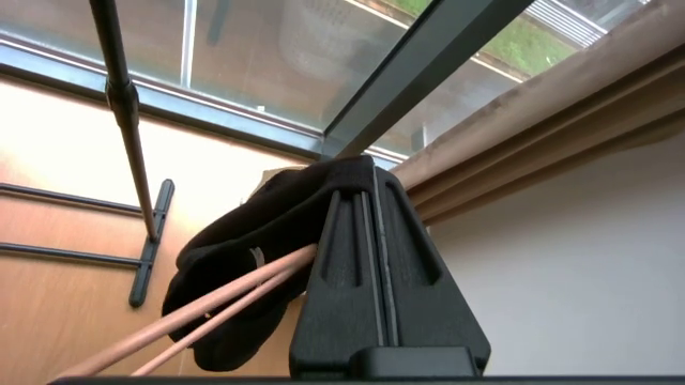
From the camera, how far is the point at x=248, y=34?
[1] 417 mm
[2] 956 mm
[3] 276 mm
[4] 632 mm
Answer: [2]
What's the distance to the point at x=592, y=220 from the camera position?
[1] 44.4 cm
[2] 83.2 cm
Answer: [2]
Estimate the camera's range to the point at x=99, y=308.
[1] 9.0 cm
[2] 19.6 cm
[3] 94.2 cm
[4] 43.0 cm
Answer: [3]
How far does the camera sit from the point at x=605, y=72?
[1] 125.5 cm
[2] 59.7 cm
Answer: [2]
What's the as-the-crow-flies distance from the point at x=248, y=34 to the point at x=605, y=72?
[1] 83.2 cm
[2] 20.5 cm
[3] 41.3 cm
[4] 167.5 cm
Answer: [1]
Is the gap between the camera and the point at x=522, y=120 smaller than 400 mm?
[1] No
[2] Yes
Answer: [1]
